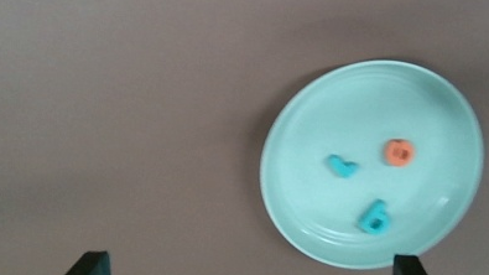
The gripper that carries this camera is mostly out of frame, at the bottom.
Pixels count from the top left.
Say the depth of the round mint-green plate at x=316, y=128. 422 millimetres
left/right distance from the fingertips to the round mint-green plate at x=316, y=128 38 millimetres right
